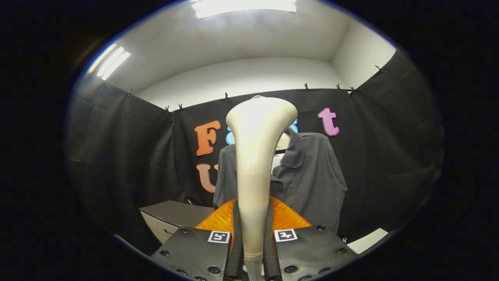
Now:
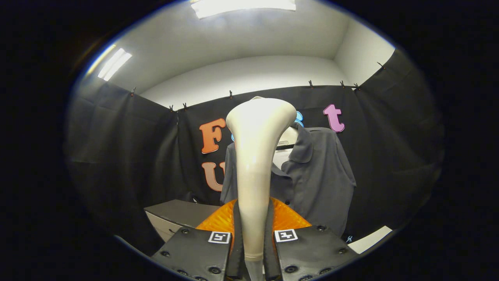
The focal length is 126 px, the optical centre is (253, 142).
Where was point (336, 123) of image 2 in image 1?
[330, 126]
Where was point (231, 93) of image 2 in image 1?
[227, 95]
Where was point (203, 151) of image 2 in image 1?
[198, 153]
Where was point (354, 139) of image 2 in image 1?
[349, 143]
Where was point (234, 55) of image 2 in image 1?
[231, 56]
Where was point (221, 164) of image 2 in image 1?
[215, 166]
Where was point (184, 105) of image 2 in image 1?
[180, 106]
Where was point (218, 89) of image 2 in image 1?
[214, 91]
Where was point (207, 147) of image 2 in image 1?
[202, 149]
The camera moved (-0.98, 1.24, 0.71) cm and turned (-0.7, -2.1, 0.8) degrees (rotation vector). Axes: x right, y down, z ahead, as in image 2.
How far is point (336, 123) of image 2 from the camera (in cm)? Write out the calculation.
Match in image 1: (330, 126)
Lens distortion: too large to triangulate
Estimated depth ≈ 89.1 cm
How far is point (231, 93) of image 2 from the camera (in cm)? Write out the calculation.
Match in image 1: (227, 95)
Lens distortion: too large to triangulate
Estimated depth ≈ 112.7 cm
